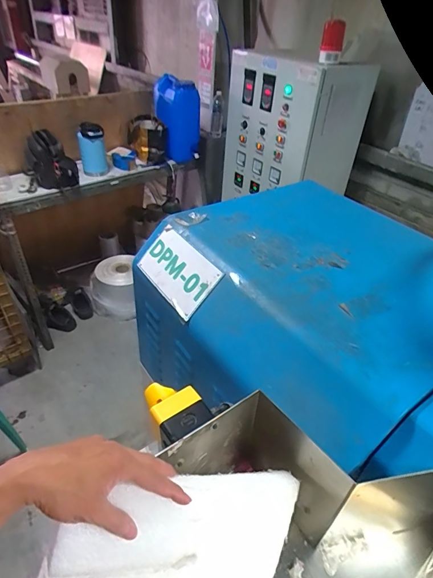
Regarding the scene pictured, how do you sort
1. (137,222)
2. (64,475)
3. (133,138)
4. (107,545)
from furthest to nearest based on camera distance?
(137,222) > (133,138) > (107,545) > (64,475)

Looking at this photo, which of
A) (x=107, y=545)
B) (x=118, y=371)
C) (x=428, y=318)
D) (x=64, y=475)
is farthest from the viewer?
(x=118, y=371)

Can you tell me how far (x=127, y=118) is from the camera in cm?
226.3

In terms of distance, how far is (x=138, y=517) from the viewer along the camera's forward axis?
0.419m

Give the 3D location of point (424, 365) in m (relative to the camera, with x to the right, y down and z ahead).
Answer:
(0.323, 0.119, 0.573)

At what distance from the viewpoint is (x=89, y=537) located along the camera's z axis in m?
0.399

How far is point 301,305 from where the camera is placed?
0.661 metres

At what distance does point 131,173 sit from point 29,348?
1.089m

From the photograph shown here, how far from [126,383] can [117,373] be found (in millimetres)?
86

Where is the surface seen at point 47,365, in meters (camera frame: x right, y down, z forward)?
(-0.924, 0.418, 2.007)

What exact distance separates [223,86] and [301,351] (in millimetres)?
2013

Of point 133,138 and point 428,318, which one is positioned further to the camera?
point 133,138

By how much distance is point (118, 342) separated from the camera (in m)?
2.071

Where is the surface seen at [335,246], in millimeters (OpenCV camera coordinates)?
(271, -97, 839)

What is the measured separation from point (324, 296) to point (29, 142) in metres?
1.822

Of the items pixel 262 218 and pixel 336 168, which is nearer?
pixel 262 218

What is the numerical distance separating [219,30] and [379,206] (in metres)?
1.383

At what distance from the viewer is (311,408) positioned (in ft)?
1.898

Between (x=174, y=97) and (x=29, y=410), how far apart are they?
71.50 inches

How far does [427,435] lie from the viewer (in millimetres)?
503

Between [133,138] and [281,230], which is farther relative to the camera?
[133,138]

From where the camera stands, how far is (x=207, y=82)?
221.5 centimetres

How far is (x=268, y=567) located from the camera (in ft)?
1.702
